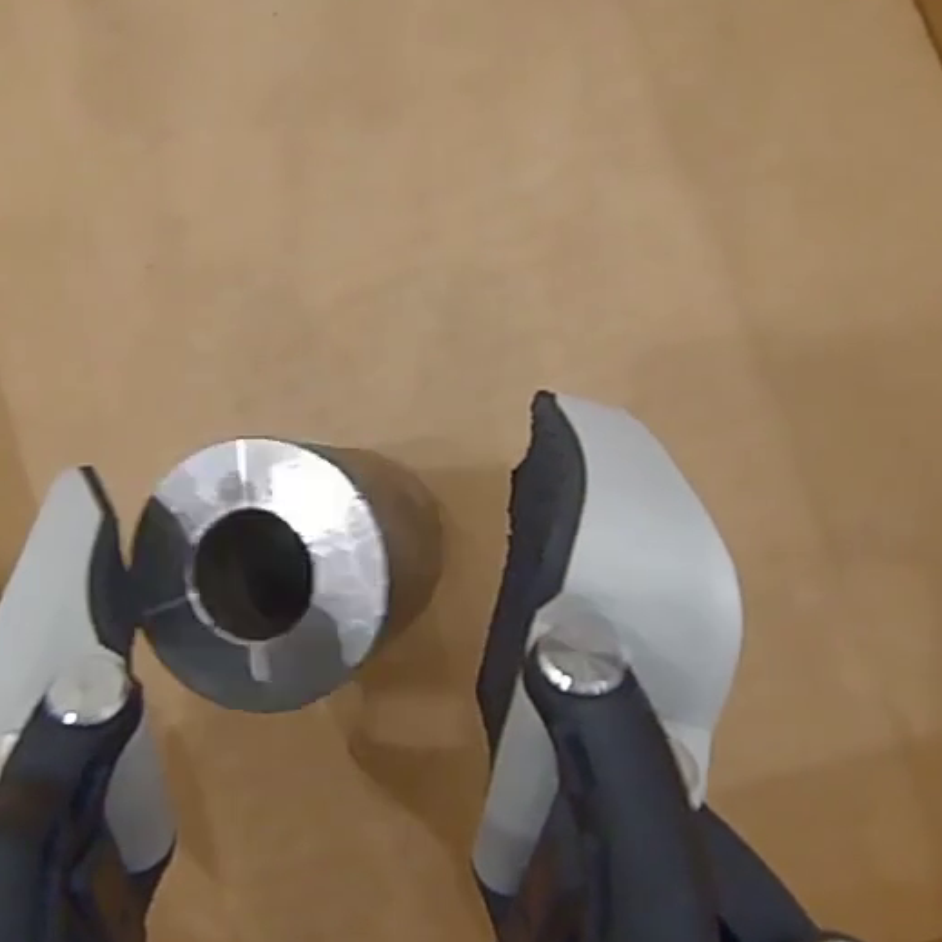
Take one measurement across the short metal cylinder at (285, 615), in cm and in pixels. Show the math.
Actual span ≈ 3.6 cm
Opposite edges: (285, 441), (285, 710)
Apparent span = 710 − 441 = 269 px
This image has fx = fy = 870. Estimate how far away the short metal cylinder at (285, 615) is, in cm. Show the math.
Depth = focal length × actual span / apparent span = 870 × 3.6 / 269 = 11.6 cm
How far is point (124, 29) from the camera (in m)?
0.175
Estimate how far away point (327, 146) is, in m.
0.166
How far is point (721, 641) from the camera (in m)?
0.092
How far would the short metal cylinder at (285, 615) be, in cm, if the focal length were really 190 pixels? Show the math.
Depth = focal length × actual span / apparent span = 190 × 3.6 / 269 = 2.5 cm
